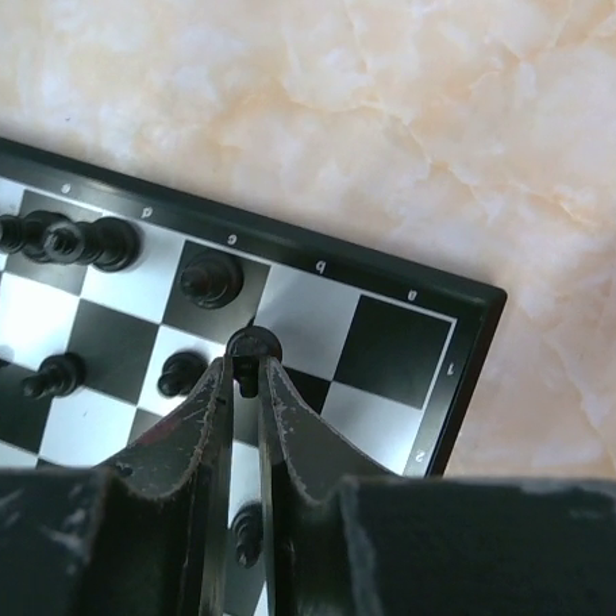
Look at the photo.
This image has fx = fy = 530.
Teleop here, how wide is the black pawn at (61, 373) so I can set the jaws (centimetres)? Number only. 1.4
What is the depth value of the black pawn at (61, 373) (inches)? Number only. 7.3
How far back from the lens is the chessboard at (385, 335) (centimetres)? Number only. 17.8
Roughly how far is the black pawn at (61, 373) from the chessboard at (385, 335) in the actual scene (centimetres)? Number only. 11.4
